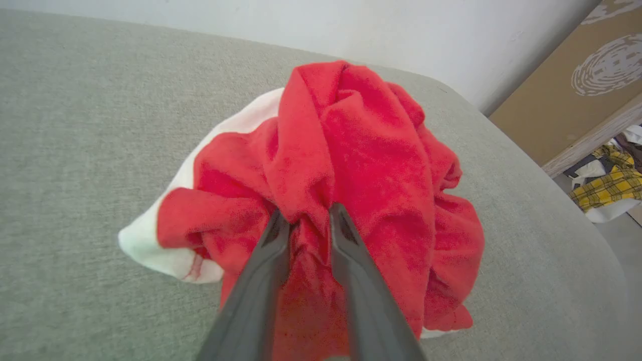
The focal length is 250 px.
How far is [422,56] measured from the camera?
616mm

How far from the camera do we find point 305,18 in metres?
0.457

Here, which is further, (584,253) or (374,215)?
(584,253)

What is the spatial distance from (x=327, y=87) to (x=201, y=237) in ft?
0.286

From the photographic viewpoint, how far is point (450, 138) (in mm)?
327

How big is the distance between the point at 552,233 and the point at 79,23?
552mm

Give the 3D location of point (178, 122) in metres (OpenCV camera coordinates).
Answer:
(-0.098, -0.048, 0.167)

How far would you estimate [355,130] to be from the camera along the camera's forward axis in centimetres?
10.6

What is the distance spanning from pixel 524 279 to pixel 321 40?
52.0cm

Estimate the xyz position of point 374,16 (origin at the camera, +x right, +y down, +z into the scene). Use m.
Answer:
(0.111, -0.363, 0.497)

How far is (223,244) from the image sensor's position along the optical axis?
3.92 inches

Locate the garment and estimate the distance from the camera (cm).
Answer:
[361,166], 10.7 cm

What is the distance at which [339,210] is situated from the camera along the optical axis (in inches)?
3.81

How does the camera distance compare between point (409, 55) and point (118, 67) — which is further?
point (409, 55)

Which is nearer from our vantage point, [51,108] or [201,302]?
[201,302]

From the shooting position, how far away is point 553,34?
0.704 meters

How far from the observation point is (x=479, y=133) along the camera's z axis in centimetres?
39.8

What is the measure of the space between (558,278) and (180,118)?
0.374m

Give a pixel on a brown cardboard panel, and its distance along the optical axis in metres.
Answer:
[577,91], 0.646 metres
